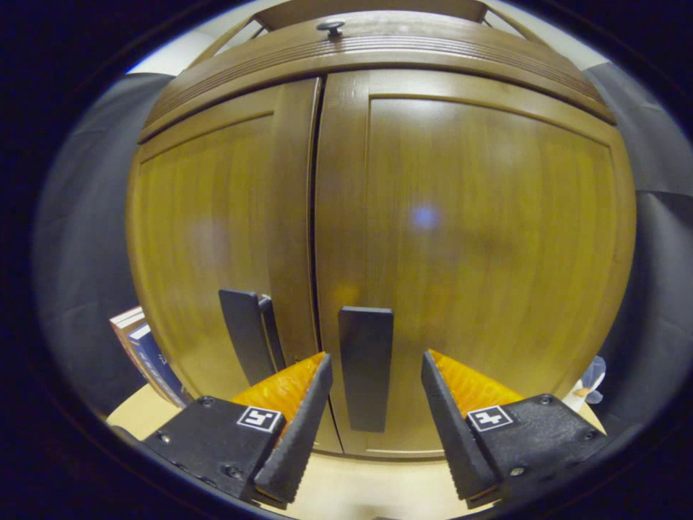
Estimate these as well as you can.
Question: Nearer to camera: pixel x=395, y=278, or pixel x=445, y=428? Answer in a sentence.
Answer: In the depth comparison of pixel x=395, y=278 and pixel x=445, y=428, the closer one is pixel x=445, y=428.

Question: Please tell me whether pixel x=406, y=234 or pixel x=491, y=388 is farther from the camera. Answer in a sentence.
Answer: Checking pixel x=406, y=234 against pixel x=491, y=388, the farther from the camera turns out to be pixel x=406, y=234.

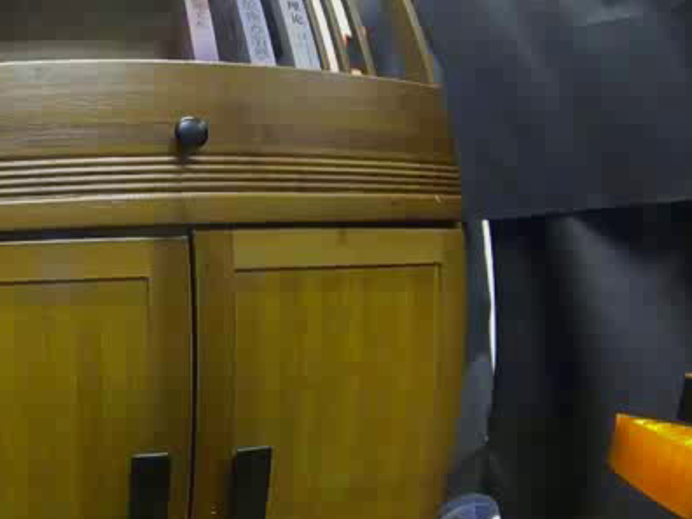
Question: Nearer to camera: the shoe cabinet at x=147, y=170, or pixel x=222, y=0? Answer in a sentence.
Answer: In the depth comparison of the shoe cabinet at x=147, y=170 and pixel x=222, y=0, the closer one is the shoe cabinet at x=147, y=170.

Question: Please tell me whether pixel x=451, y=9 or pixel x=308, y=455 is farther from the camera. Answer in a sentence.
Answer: Checking pixel x=451, y=9 against pixel x=308, y=455, the farther from the camera turns out to be pixel x=451, y=9.

